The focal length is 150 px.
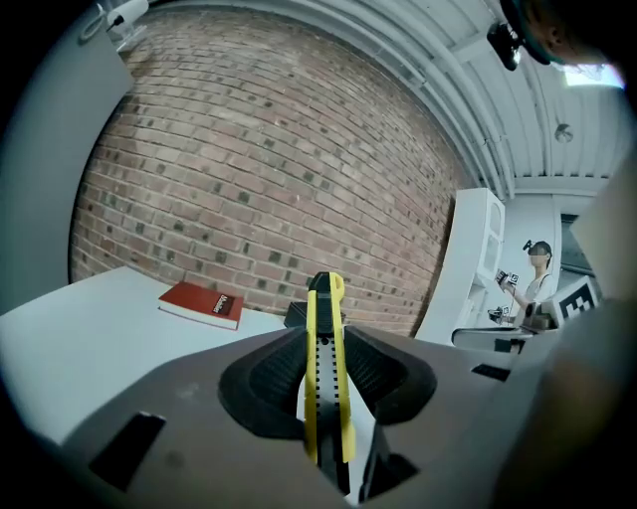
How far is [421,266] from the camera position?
91.6 cm

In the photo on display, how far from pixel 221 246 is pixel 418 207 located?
1066 mm

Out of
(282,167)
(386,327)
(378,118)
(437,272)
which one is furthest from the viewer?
(437,272)

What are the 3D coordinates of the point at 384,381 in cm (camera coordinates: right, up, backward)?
(2.9, -5.8, -5.3)

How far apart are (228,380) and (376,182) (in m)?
0.823

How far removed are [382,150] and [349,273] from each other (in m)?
0.675

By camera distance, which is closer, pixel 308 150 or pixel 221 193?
pixel 221 193

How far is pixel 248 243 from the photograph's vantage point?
0.514 meters

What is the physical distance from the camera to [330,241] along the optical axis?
63.7 cm

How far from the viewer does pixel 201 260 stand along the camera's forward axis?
0.456 meters

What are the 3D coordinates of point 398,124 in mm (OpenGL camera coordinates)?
(482, 806, -699)

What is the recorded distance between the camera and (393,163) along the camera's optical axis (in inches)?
28.03

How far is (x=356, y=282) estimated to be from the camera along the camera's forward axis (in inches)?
28.35

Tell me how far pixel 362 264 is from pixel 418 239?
0.471 m

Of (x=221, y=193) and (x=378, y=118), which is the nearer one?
(x=221, y=193)

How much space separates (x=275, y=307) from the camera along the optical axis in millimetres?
583

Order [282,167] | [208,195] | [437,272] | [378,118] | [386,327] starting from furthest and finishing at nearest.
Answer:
[437,272]
[386,327]
[378,118]
[282,167]
[208,195]

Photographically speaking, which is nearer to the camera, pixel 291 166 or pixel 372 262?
pixel 291 166

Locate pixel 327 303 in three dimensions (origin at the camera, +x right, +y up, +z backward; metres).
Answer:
(0.006, -0.042, -0.122)

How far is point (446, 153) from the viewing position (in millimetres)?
931

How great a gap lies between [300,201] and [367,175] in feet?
1.202

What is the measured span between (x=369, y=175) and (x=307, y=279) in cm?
57.6

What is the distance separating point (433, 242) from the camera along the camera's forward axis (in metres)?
0.941
